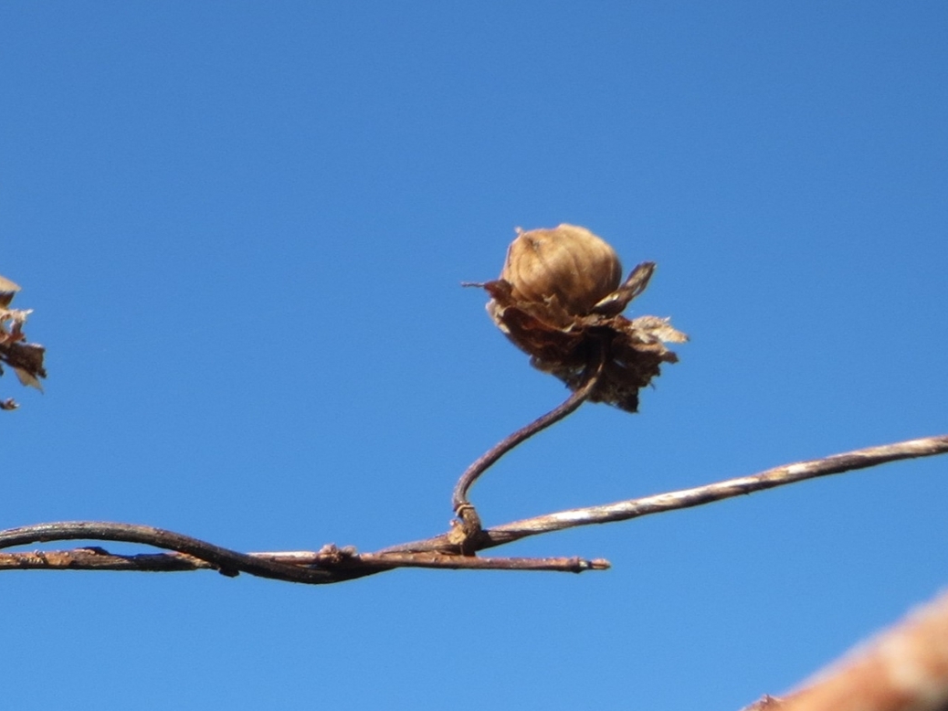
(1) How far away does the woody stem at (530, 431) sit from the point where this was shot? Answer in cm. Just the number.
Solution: 18.4
